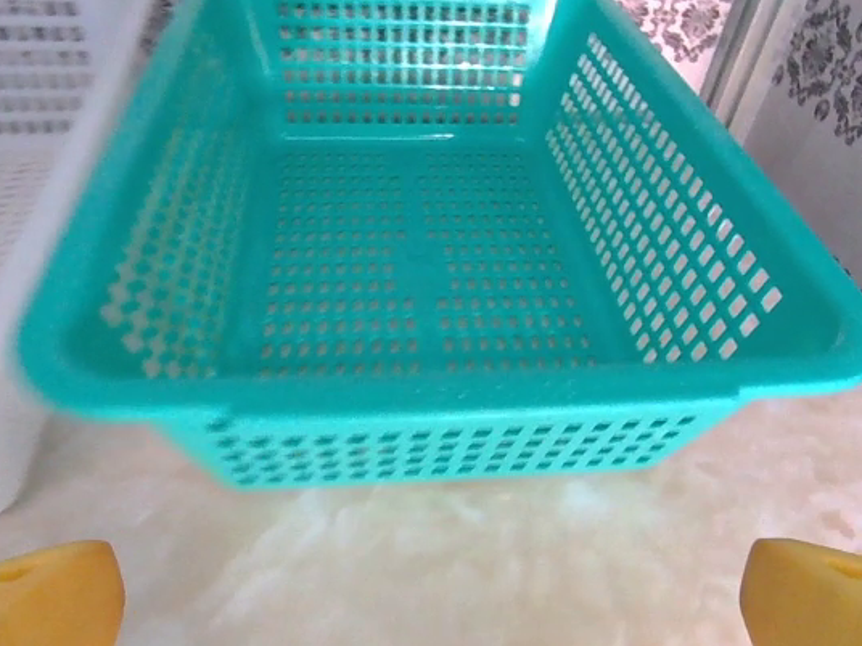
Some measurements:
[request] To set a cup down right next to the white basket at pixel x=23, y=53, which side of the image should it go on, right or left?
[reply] left
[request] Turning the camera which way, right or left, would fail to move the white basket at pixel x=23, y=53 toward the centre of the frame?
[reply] right
